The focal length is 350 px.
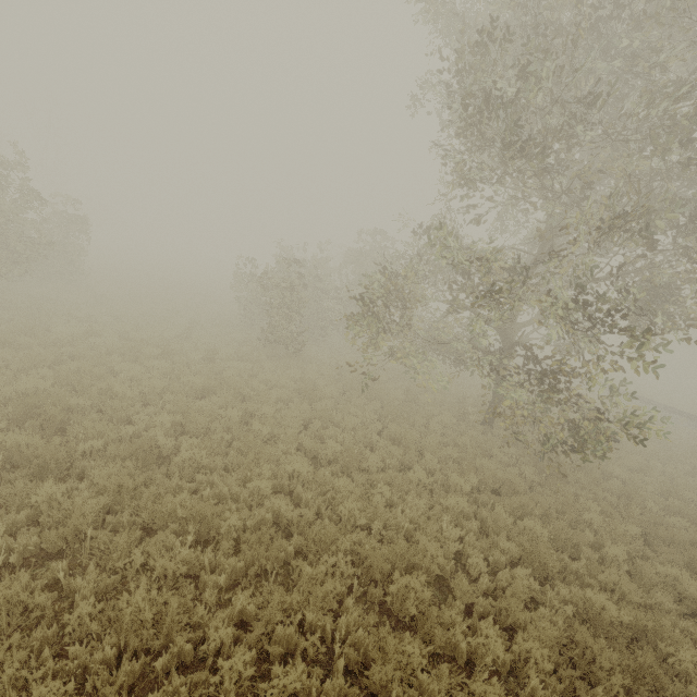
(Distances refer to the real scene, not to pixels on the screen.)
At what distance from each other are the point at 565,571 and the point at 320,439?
246 inches

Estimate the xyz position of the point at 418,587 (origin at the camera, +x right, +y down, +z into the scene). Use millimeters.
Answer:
(1057, 3596, 5242)

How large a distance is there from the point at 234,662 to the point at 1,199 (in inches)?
670

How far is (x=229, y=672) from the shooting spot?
12.8 feet

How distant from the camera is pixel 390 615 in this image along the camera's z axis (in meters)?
5.34

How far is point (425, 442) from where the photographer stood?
10.7 m

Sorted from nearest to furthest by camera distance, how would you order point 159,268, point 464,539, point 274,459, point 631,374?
point 464,539
point 274,459
point 159,268
point 631,374

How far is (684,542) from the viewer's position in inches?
331

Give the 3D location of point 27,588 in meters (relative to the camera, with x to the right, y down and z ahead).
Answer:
(-4.11, 3.07, 4.46)

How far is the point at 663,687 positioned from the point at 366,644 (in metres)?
4.63

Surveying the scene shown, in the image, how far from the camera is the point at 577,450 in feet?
27.0

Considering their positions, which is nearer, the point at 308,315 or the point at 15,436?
the point at 15,436

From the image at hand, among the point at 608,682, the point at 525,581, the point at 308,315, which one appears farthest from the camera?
the point at 308,315

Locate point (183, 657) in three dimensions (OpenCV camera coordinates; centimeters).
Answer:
(-196, 367, 414)

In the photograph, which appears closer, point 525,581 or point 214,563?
point 214,563

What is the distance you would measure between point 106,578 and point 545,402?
365 inches

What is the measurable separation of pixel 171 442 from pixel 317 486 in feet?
11.2

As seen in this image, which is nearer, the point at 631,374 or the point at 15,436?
the point at 15,436

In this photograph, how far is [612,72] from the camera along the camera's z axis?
8.48 m

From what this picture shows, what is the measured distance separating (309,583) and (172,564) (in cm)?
200

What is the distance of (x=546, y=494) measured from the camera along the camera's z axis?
32.1ft

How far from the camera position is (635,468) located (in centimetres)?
1306

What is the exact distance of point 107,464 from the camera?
261 inches
